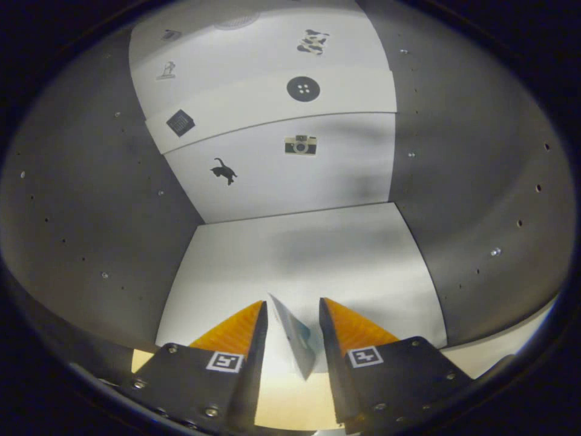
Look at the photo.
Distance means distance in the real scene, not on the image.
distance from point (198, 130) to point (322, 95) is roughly 18.0 cm
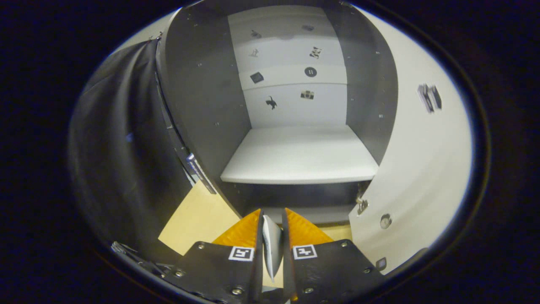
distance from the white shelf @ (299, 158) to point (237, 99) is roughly 28.6 cm
